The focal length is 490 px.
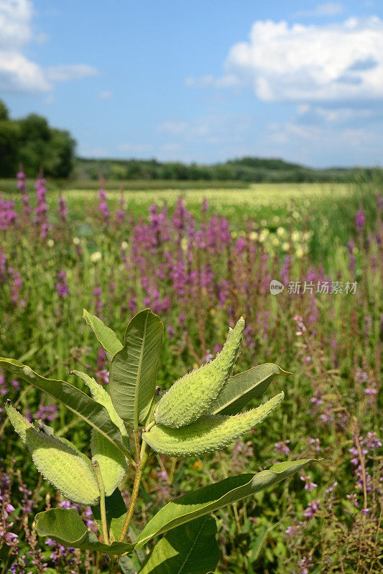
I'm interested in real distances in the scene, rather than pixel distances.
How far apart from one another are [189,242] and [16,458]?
2356 mm

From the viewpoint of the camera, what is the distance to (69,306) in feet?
11.9

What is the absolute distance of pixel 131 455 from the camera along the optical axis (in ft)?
3.08

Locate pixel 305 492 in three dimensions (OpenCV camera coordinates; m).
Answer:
(0.56, 1.01, 2.38)

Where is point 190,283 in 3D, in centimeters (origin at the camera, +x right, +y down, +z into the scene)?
(-1, -3, 373)

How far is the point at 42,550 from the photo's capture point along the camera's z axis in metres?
2.07

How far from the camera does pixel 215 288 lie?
371 cm

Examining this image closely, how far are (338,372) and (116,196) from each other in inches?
590

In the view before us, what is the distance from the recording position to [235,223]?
1149 centimetres

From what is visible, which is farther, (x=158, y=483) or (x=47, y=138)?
(x=47, y=138)

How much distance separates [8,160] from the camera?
5309cm

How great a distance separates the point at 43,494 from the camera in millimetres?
2330

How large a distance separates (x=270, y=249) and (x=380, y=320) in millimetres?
3674

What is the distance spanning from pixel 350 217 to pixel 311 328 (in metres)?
6.26

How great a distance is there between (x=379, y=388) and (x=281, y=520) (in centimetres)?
138

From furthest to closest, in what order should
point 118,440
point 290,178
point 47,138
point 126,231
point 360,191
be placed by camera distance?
point 47,138 → point 290,178 → point 360,191 → point 126,231 → point 118,440

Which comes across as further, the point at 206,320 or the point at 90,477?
the point at 206,320

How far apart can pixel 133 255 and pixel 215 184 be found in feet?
125

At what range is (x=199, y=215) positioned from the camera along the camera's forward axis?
1130 centimetres

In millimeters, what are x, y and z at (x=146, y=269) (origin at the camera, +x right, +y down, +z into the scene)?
(-398, -155, 4270)

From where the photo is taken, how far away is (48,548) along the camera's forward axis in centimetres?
203

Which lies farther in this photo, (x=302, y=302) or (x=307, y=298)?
(x=307, y=298)

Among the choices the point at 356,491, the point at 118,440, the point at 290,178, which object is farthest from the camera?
the point at 290,178
